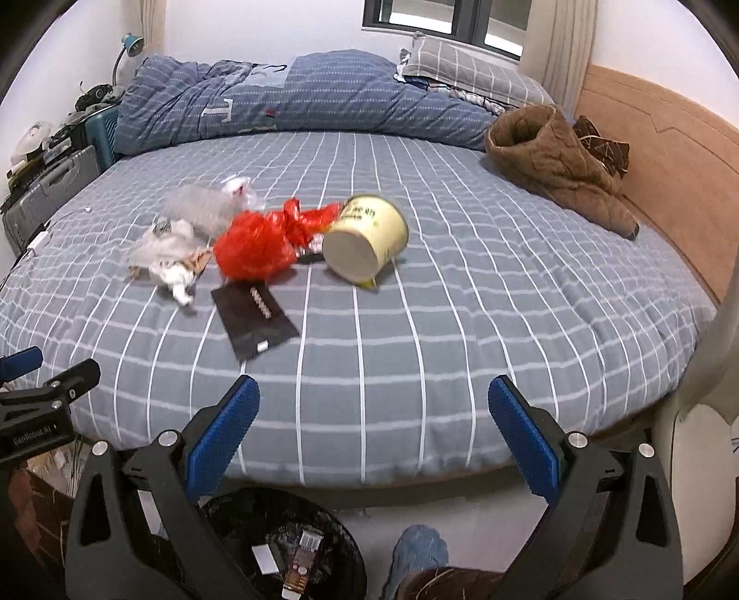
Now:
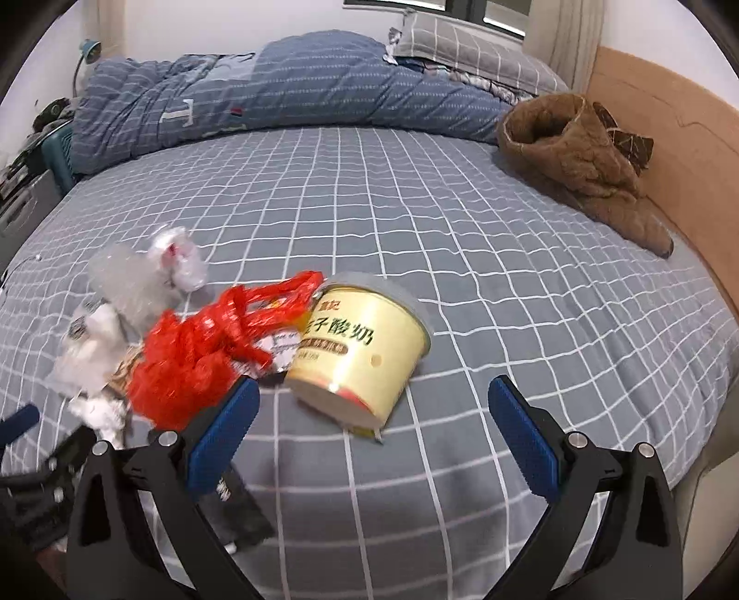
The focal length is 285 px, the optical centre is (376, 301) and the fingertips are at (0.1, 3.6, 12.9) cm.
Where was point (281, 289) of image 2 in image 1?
[317, 212]
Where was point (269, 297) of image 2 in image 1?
[309, 216]
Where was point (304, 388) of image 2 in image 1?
[334, 243]
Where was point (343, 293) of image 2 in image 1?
[361, 198]
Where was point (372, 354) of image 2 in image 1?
[373, 221]
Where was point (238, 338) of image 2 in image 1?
[297, 219]
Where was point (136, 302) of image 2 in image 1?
[211, 217]
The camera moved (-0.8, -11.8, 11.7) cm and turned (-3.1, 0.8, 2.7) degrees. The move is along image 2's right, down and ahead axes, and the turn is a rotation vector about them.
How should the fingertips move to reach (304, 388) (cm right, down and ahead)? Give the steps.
Same point in image 1: (334, 243)
Lens distortion: small
Corrected for the turn = (334, 243) rotated by (3.1, -0.8, -2.7) degrees = (326, 229)
Parallax in y = 229 - 388 = -159 px
Pixels from centre = 229 - 301 = -72 px
Depth = (focal length * move down - pixels from centre * move ahead) / parallax = (285 * (-11.8) - (-72) * 11.7) / (-159) = (-3363 - (-842.4)) / (-159) = -2520.6 / (-159) = 15.9 cm
Right of the camera ~ -4.2 cm
Down from the camera ~ 5.2 cm
From the fingertips = (right, down, depth) - fingertips = (-4.2, 5.2, 15.9) - (0.1, 3.6, 12.9) = (-4.3, 1.6, 3.0) cm
Would the fingertips close on that exact spot? no
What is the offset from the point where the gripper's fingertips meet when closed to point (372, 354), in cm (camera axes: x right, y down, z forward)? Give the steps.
Same point in image 1: (373, 221)
Lens distortion: small
Corrected for the turn = (373, 221) rotated by (3.1, -0.8, -2.7) degrees = (365, 204)
Parallax in y = 204 - 354 = -150 px
Pixels from centre = 204 - 301 = -97 px
Depth = (focal length * move down - pixels from centre * move ahead) / parallax = (285 * (-11.8) - (-97) * 11.7) / (-150) = (-3363 - (-1134.9)) / (-150) = -2228.1 / (-150) = 14.9 cm
Right of the camera = (x - centre x) * depth / focal length = (372 - 376) * 14.9 / 285 = -0.2 cm
Down from the camera = (y - centre y) * depth / focal length = (354 - 301) * 14.9 / 285 = 2.8 cm
From the fingertips = (right, down, depth) - fingertips = (-0.2, 2.8, 14.9) - (0.1, 3.6, 12.9) = (-0.3, -0.8, 2.0) cm
Would the fingertips close on that exact spot? no
